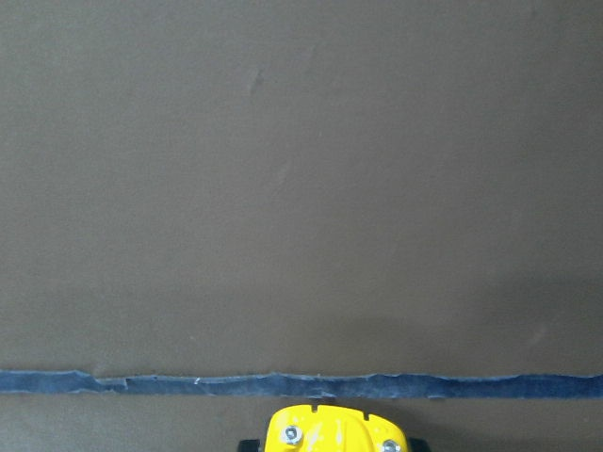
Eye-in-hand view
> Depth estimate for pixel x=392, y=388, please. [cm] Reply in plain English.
18.0 cm, roughly.
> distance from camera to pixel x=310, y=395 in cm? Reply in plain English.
Approximately 18.0 cm.
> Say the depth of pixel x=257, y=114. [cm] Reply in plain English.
That's 16.6 cm.
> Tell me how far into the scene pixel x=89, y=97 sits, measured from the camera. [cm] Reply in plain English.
Maybe 16.7 cm.
